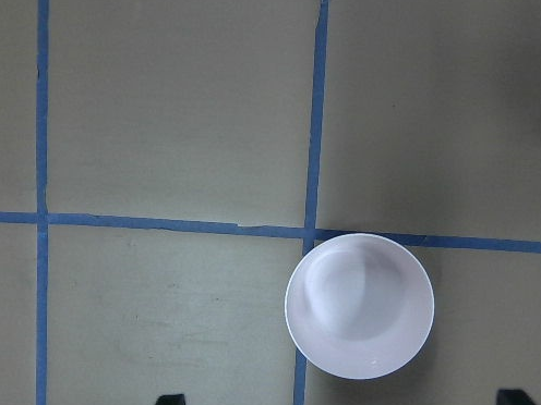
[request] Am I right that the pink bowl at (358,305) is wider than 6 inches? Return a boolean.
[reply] false
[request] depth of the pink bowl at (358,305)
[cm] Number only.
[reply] 44.9
